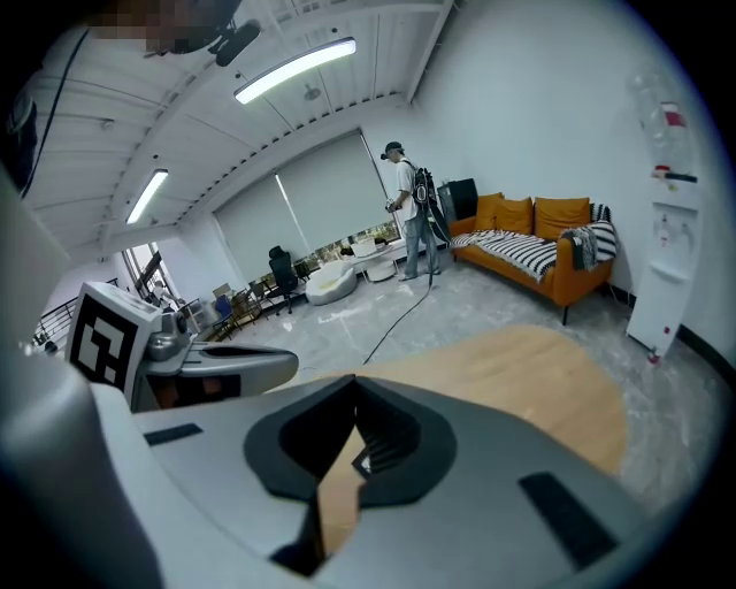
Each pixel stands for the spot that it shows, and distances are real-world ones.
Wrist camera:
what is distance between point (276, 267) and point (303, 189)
1.5 meters

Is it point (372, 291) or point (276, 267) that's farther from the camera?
point (276, 267)

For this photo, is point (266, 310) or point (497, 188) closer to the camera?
point (497, 188)

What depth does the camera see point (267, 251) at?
3.2 meters

